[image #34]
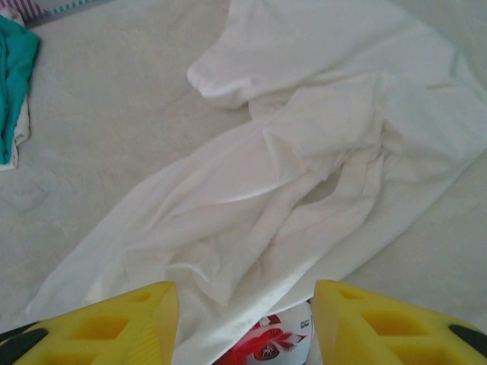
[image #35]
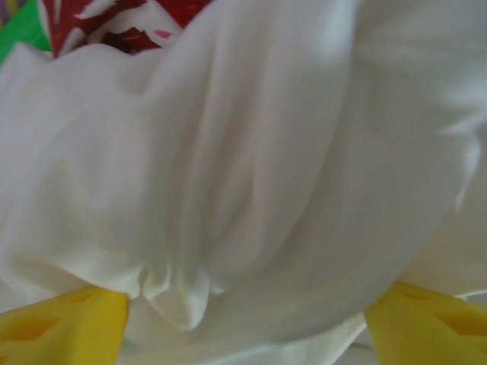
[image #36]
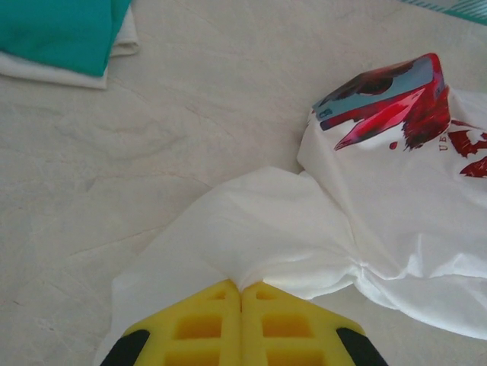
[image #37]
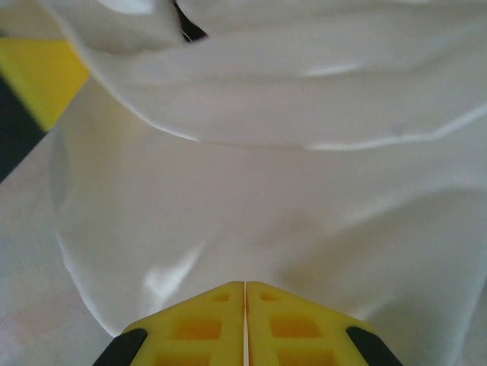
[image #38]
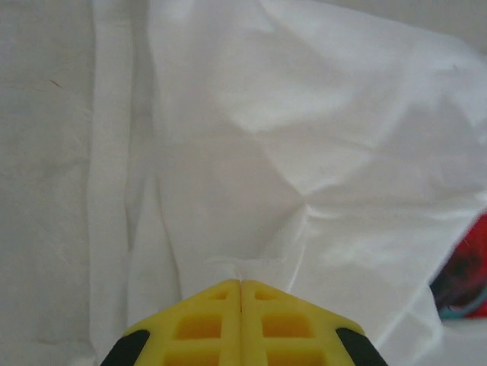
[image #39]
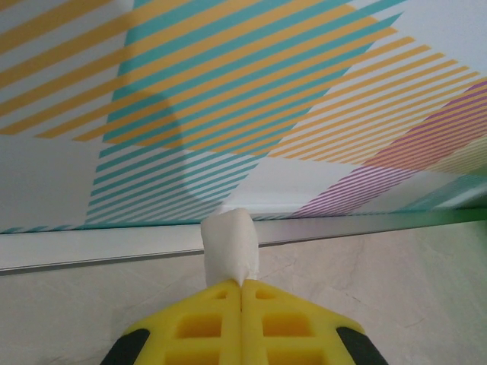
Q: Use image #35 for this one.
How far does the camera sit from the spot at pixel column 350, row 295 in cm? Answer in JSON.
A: {"value_cm": 7.4}
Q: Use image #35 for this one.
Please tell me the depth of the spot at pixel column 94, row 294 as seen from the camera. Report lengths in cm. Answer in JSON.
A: {"value_cm": 8.0}
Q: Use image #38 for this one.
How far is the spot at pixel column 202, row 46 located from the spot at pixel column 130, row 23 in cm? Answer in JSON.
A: {"value_cm": 4.1}
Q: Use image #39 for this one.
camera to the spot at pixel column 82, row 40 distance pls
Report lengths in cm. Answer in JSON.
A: {"value_cm": 8.5}
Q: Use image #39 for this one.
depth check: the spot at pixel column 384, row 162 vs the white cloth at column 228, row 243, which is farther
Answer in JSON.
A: {"value": "spot at pixel column 384, row 162"}
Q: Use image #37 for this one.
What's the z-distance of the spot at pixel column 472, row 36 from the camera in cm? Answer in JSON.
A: {"value_cm": 9.1}
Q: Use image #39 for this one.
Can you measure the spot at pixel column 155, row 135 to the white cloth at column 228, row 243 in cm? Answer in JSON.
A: {"value_cm": 6.1}
